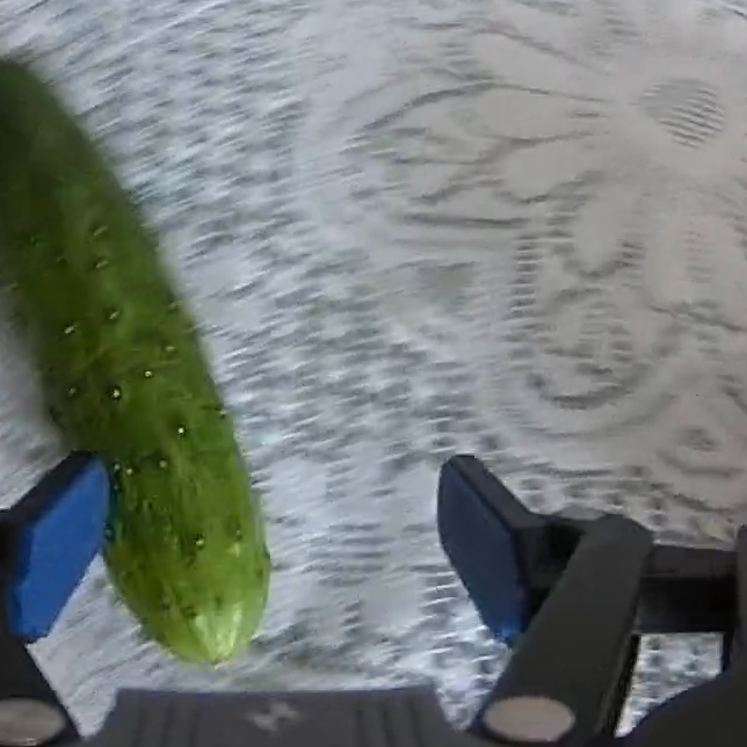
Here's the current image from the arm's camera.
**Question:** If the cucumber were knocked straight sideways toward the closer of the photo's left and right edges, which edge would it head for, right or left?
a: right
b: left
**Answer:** b

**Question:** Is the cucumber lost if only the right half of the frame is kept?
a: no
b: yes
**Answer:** b

